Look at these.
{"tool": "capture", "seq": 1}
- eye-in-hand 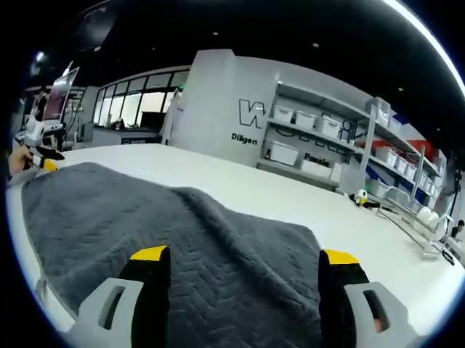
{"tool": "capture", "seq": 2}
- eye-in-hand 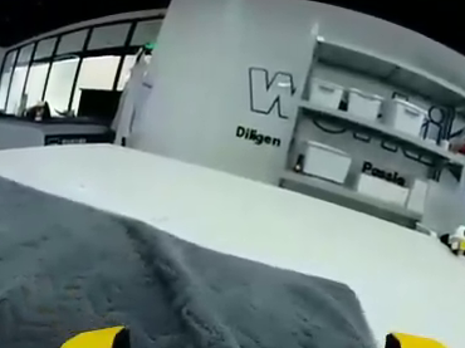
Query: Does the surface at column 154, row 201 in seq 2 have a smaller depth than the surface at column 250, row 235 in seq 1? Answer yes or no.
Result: no
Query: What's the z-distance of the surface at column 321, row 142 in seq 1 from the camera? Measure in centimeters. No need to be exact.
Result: 231
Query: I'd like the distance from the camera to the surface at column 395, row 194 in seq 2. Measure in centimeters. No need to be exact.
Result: 190
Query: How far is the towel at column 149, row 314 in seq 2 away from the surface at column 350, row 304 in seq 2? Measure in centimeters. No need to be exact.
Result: 21
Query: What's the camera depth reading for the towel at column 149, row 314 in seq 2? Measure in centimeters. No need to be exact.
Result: 18
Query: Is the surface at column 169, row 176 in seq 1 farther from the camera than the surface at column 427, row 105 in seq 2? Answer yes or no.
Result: no
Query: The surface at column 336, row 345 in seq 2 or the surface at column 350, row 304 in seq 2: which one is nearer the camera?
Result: surface at column 336, row 345 in seq 2
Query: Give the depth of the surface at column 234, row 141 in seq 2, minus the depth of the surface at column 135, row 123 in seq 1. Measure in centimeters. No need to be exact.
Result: -78
